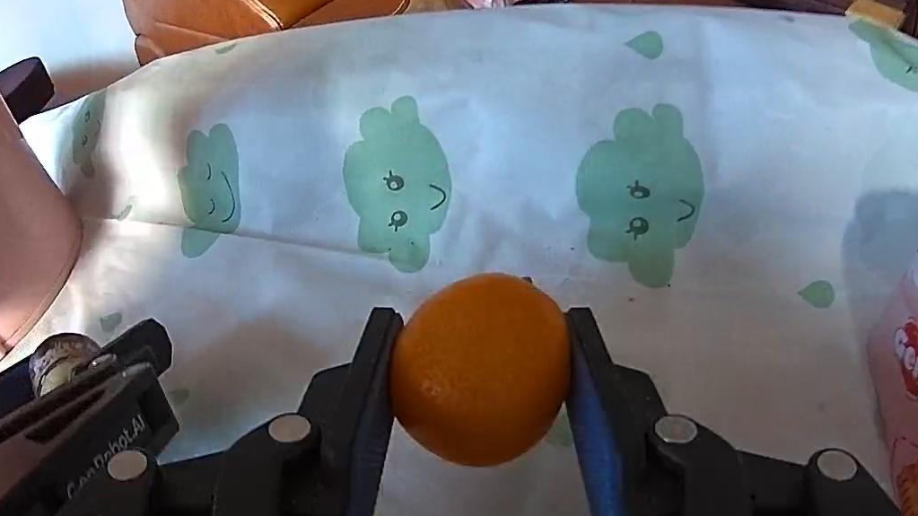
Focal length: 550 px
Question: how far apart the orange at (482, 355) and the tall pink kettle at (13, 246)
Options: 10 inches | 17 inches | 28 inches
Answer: 10 inches

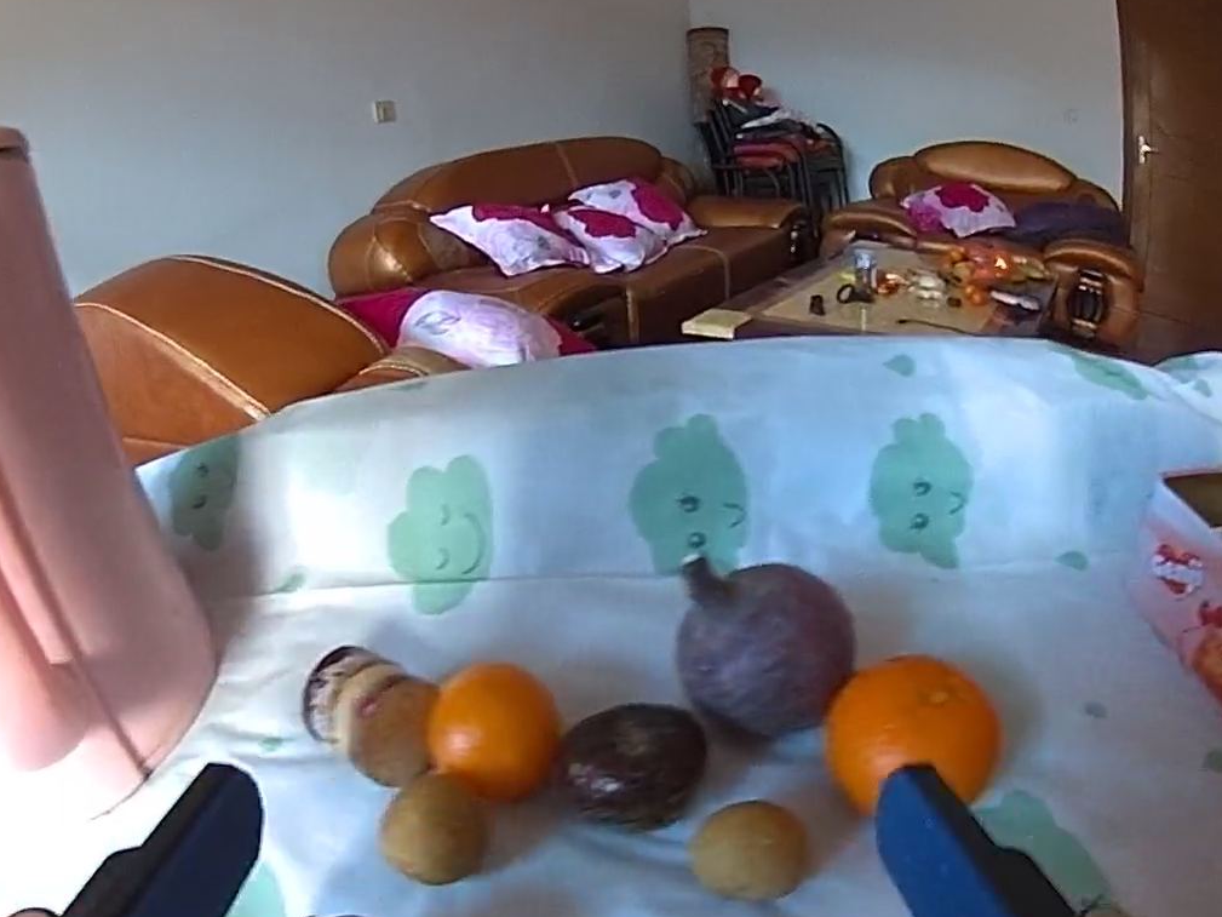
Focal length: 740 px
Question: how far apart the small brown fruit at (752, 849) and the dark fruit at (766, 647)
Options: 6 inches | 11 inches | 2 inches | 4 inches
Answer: 2 inches

